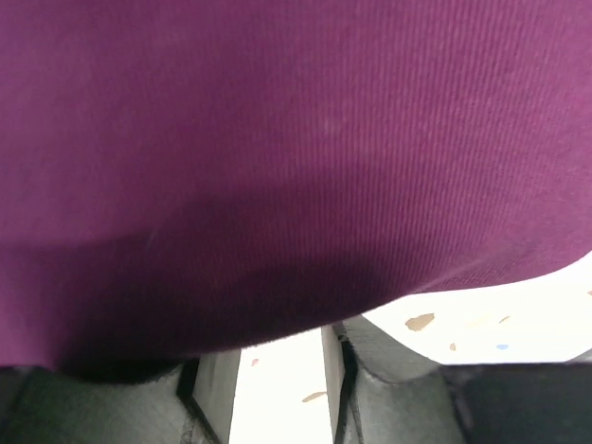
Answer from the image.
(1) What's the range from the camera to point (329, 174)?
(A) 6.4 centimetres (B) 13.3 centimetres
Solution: A
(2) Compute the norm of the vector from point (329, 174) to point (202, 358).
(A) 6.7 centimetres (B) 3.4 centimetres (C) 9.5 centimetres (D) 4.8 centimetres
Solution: D
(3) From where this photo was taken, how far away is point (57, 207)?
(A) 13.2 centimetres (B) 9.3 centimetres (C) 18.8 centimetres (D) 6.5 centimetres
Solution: D
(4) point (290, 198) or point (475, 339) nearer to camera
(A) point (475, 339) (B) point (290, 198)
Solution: B
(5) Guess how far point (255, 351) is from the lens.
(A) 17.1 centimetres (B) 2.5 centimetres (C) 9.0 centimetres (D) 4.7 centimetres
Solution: A
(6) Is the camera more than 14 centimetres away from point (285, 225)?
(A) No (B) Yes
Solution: A
